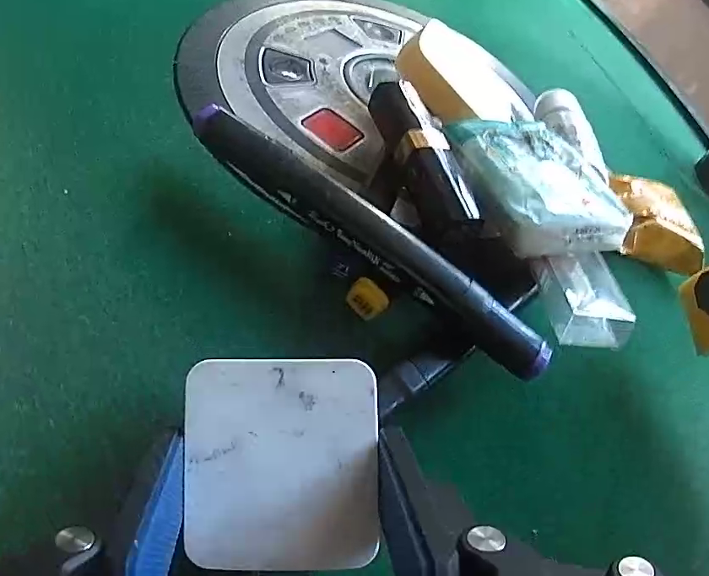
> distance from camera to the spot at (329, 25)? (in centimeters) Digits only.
27.4
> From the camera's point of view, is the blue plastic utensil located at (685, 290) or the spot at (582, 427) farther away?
not in view
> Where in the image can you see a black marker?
(386, 240)
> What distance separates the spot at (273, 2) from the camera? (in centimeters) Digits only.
27.4
